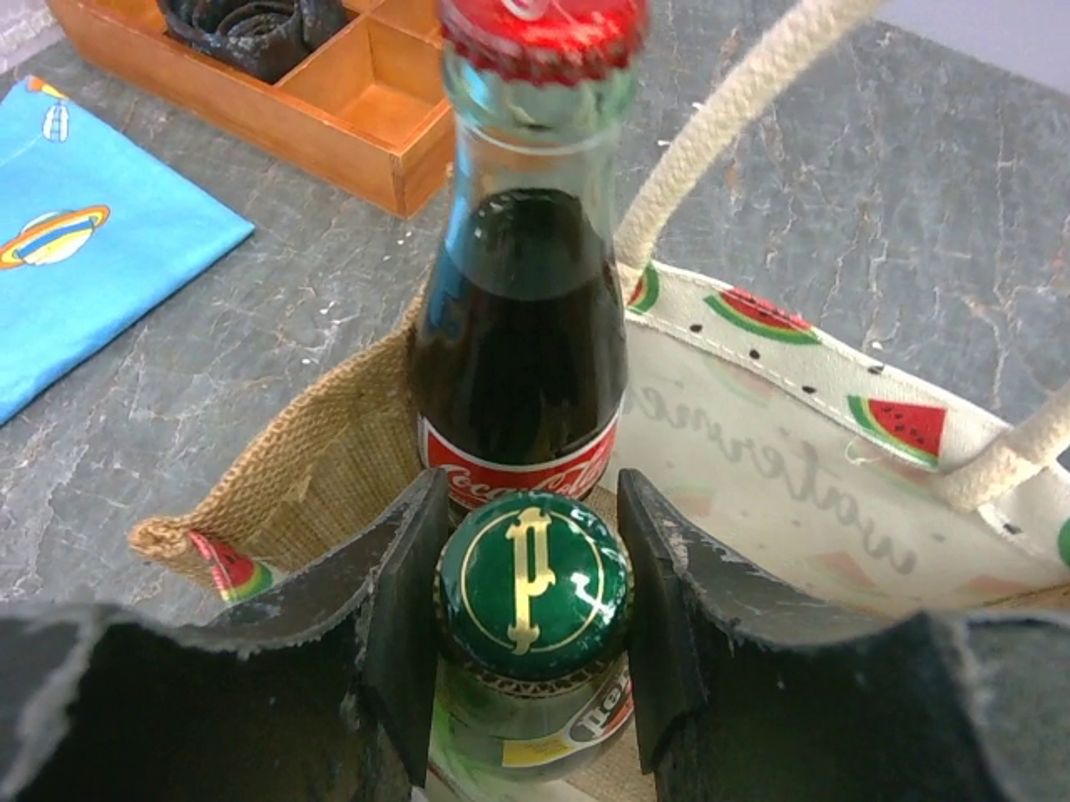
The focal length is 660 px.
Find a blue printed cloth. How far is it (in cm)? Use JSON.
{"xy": [106, 229], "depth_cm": 34.5}
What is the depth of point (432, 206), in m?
0.383
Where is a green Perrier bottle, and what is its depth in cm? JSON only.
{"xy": [532, 585], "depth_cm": 10.1}
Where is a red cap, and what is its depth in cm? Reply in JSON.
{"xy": [565, 42], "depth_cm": 7.9}
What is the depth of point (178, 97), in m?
0.397
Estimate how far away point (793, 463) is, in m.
0.204
